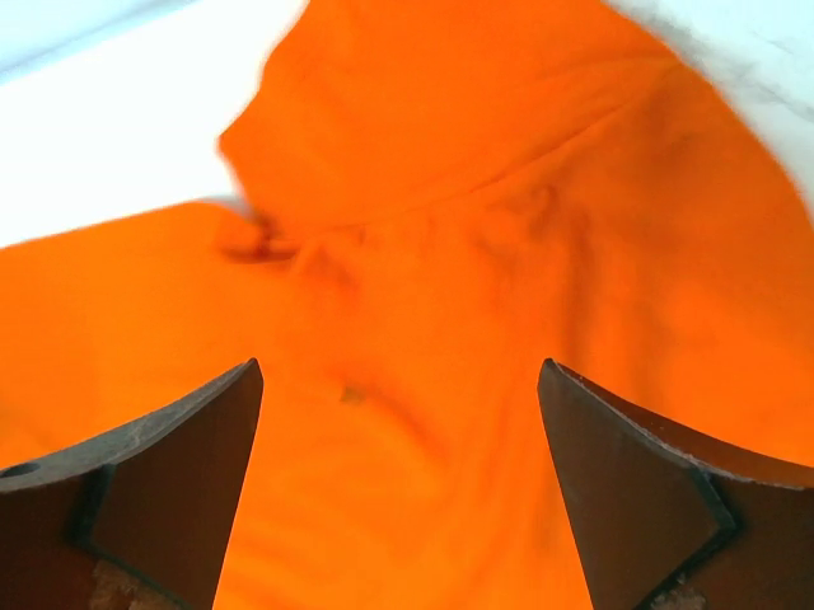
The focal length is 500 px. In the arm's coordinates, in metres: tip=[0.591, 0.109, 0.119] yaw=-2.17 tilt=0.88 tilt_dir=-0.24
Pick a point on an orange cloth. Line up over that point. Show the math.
Orange cloth: pixel (492, 187)
Where the gripper would land: (473, 340)
Error right in the image ≈ 0.010 m
Error up in the image ≈ 0.069 m
Image right, in the arm's axes = (cos(yaw), sin(yaw)) = (cos(-2.17), sin(-2.17)) = (-0.564, -0.826)
Image up, in the arm's axes = (-sin(yaw), cos(yaw)) = (0.826, -0.564)
Move = error right × image right + error up × image up = 0.010 × (-0.564, -0.826) + 0.069 × (0.826, -0.564) = (0.051, -0.047) m
Goal = tip + move = (0.591, 0.109) + (0.051, -0.047) = (0.642, 0.062) m
Length of the move = √(0.051² + (-0.047)²) = 0.069 m
Lined up already (within 0.02 m)? 0.069 ≥ 0.02, so no
